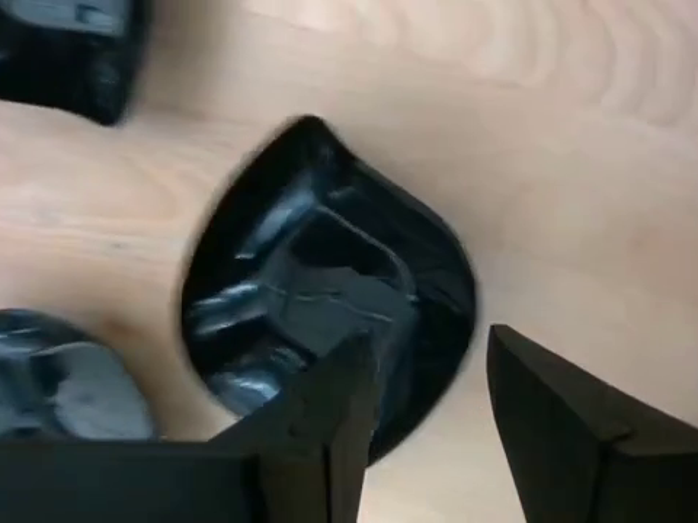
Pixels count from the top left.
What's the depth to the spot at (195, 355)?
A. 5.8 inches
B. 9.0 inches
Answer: A
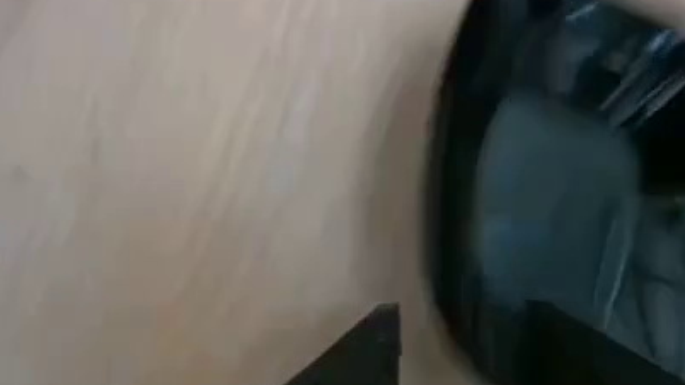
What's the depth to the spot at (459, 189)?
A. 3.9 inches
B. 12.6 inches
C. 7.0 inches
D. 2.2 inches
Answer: A
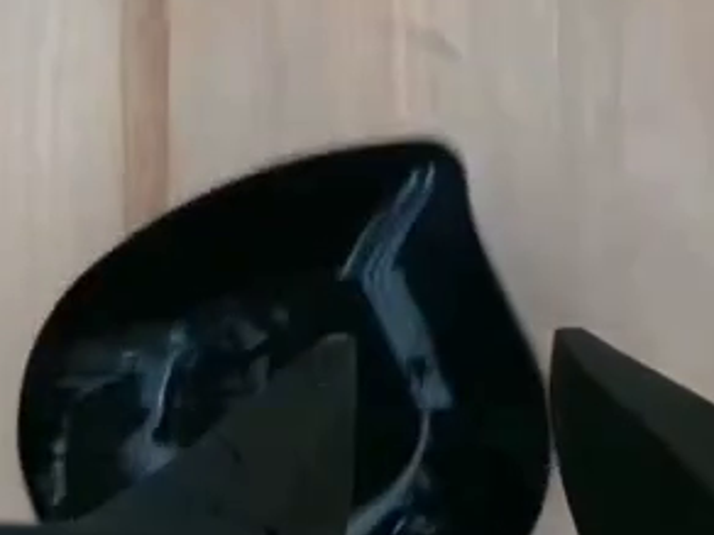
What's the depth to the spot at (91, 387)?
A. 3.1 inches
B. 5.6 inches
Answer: B
